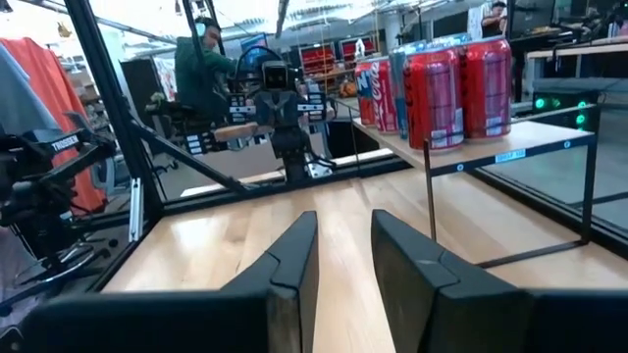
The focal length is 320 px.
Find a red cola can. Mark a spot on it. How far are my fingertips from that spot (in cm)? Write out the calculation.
Where the fingertips would meet: at (344, 230), depth ~ 10.9 cm
Red cola can: at (433, 65), depth ~ 35.6 cm
Ahead = object depth - fingertip depth = 35.6 - 10.9 = 24.7 cm
Right of the fingertips ~ 12.4 cm
Down from the fingertips ~ -14.3 cm
Total distance = sqrt(ahead**2 + right**2 + down**2) = sqrt(24.7**2 + 12.4**2 + (-14.3)**2) = 31.1 cm
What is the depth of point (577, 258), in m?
0.39
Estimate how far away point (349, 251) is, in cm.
49.1
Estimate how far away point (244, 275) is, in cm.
6.5
